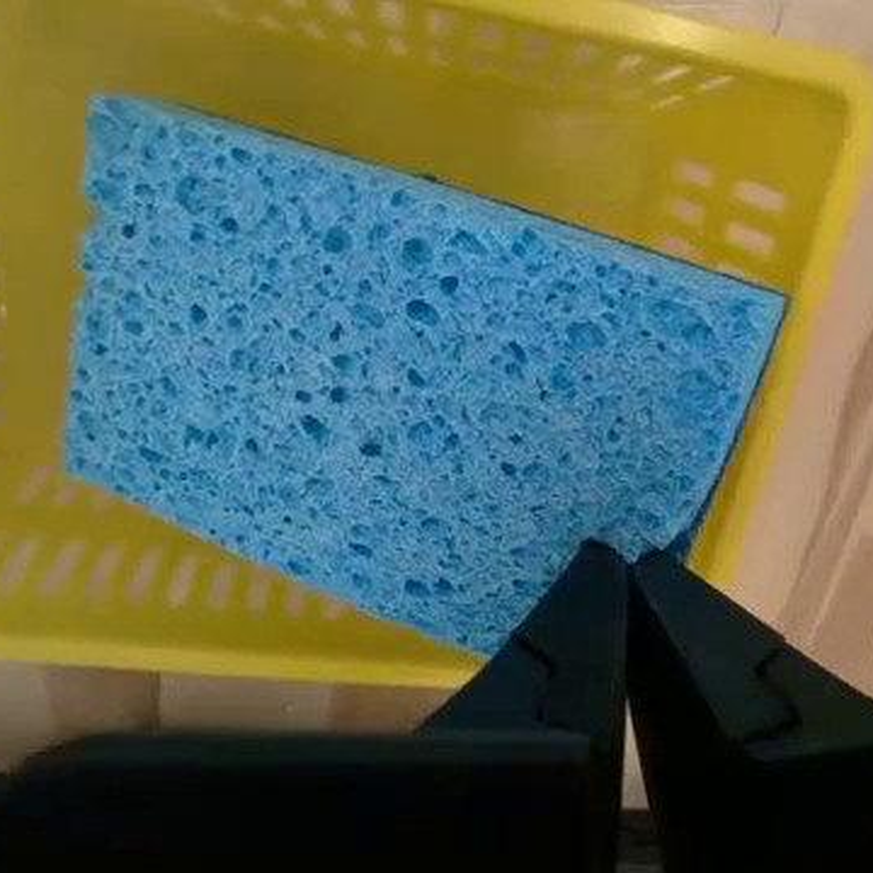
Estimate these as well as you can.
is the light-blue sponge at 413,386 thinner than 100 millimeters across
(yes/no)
yes
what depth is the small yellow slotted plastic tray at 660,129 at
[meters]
0.154 meters or so.
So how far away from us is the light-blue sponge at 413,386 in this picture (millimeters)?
The light-blue sponge at 413,386 sits about 108 millimeters away.
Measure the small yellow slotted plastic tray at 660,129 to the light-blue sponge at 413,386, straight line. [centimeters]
About 8.2 centimeters.
